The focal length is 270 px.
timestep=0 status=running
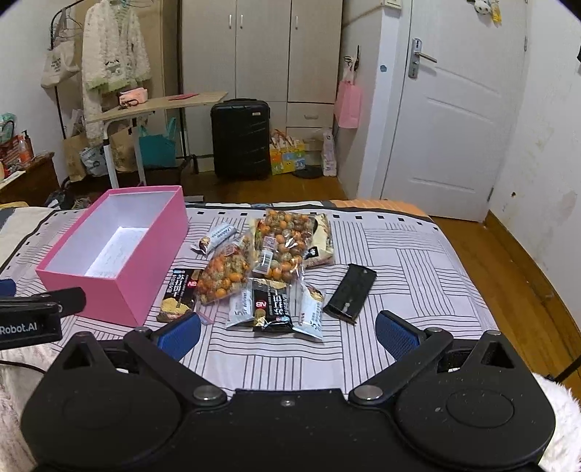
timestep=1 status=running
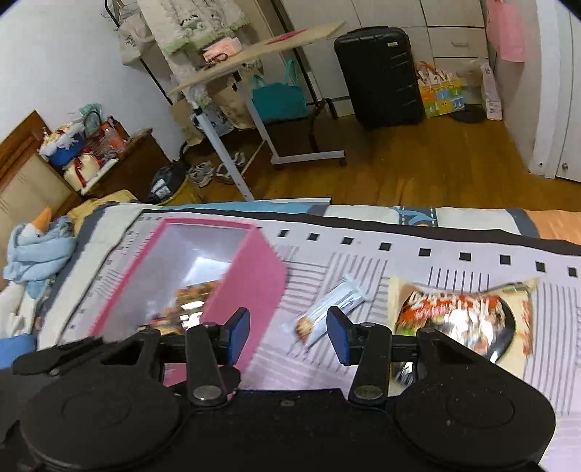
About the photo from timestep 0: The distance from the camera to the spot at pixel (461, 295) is 441 millimeters.
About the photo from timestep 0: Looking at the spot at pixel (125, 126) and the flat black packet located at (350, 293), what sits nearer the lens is the flat black packet located at (350, 293).
